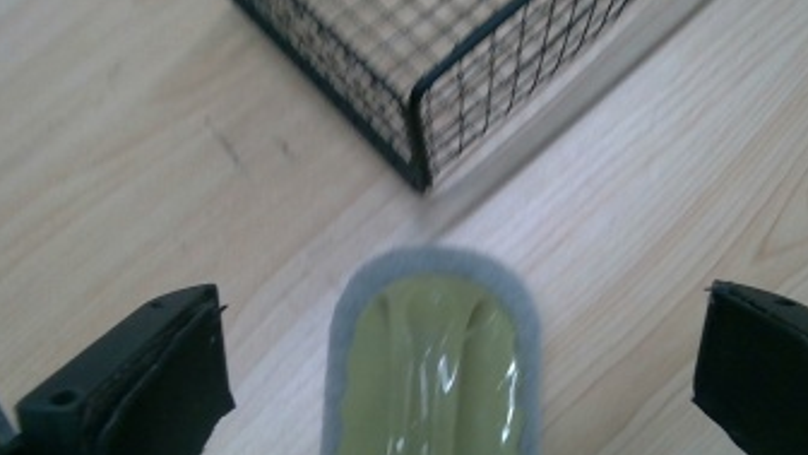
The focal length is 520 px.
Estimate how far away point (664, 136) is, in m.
0.221
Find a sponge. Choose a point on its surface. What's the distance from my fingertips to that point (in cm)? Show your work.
Where the fingertips would meet: pixel (448, 309), depth: about 11.4 cm
Sponge: pixel (431, 420), depth: about 18.2 cm
Ahead = object depth - fingertip depth = 18.2 - 11.4 = 6.8 cm
Right of the fingertips: about 0.0 cm
Down from the fingertips: about 4.3 cm
Distance = sqrt(ahead^2 + right^2 + down^2) = sqrt(6.8^2 + 0.0^2 + 4.3^2) = 8.0 cm
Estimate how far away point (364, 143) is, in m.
0.235
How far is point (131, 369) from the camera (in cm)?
6.6
